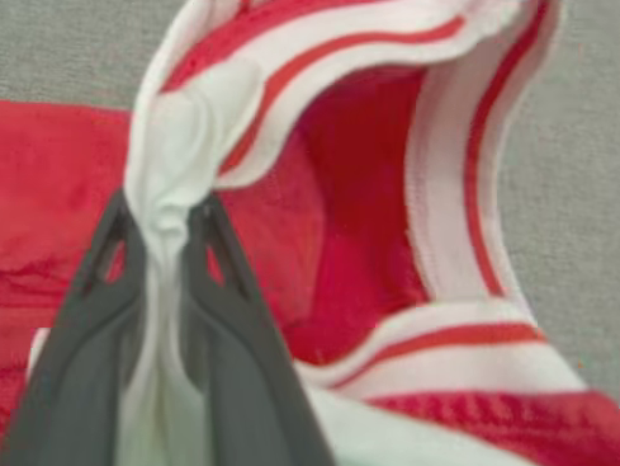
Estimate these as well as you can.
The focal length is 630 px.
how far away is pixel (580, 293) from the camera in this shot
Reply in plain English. The camera sees pixel (580, 293) at a depth of 25.2 cm.
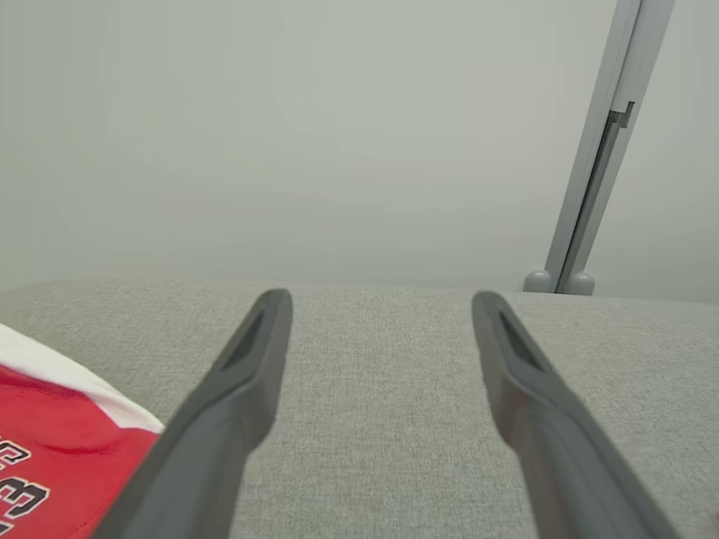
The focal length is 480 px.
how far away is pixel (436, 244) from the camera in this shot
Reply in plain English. The camera sees pixel (436, 244) at a depth of 71.1 cm.
